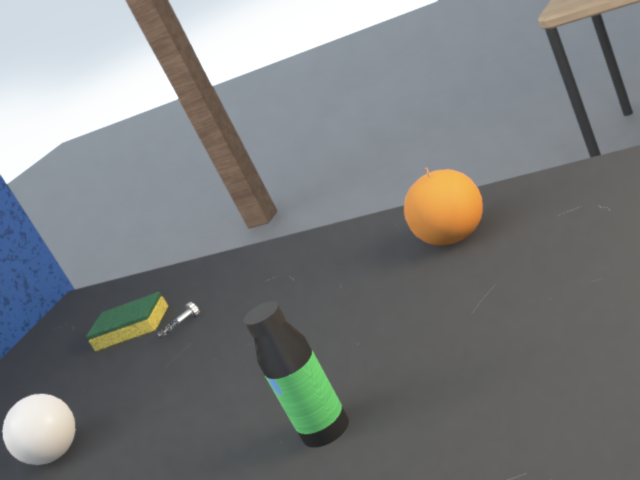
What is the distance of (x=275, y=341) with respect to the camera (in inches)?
26.40

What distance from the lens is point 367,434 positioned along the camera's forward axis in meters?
0.690

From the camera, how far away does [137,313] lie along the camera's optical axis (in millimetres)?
1068

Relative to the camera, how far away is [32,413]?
2.794ft

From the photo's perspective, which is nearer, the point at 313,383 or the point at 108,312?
the point at 313,383

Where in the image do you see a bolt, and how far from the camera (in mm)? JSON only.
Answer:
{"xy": [180, 319], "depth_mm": 1028}

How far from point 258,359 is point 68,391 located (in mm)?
423

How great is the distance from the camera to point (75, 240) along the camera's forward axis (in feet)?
13.521

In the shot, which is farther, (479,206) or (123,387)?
(123,387)

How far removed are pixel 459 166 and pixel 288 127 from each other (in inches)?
60.66

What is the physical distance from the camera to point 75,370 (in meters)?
1.064

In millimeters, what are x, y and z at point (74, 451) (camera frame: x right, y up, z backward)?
(-248, -214, -882)

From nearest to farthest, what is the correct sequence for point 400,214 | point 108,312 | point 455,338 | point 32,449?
point 455,338 < point 32,449 < point 400,214 < point 108,312

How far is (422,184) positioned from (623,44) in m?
2.547

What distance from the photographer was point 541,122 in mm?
2842

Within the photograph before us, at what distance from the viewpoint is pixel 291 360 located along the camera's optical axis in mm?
672

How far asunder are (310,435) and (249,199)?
2449 millimetres

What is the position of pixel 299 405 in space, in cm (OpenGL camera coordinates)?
(-1.6, -13.0, -68.7)

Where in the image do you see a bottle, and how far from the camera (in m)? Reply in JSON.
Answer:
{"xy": [296, 376], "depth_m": 0.677}
